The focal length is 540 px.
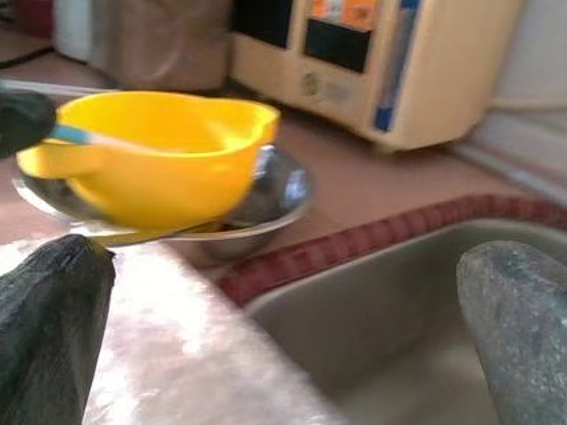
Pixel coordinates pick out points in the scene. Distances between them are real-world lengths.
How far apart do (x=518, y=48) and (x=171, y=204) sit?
0.38m

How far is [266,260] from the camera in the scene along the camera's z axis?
0.28 m

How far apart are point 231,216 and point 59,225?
0.306 feet

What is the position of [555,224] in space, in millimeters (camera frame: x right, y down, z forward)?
(207, 9, 408)

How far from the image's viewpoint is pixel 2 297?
0.07 metres

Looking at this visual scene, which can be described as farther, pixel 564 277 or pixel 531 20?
pixel 531 20

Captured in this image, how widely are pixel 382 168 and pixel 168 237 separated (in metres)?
0.24

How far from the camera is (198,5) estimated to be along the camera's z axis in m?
0.48

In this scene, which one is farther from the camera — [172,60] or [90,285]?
[172,60]

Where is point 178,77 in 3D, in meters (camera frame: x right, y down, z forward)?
(-0.099, -0.126, 0.496)

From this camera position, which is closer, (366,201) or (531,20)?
(366,201)

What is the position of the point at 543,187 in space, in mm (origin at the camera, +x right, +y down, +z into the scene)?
(206, -20, 427)

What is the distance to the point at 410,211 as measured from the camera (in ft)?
1.22

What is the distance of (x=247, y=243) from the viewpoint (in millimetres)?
252

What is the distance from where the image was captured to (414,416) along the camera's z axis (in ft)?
1.33

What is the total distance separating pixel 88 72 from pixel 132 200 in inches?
14.28

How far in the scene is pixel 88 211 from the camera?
0.842ft

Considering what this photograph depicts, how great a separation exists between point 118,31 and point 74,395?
46.0cm

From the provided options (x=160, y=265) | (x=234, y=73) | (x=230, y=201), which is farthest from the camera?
(x=234, y=73)

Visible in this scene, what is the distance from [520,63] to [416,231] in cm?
23.2

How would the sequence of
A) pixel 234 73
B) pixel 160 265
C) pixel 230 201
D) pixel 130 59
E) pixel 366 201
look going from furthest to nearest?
pixel 234 73
pixel 130 59
pixel 366 201
pixel 230 201
pixel 160 265

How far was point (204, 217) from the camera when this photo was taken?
0.27 m

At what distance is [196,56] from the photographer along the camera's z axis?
0.50 metres
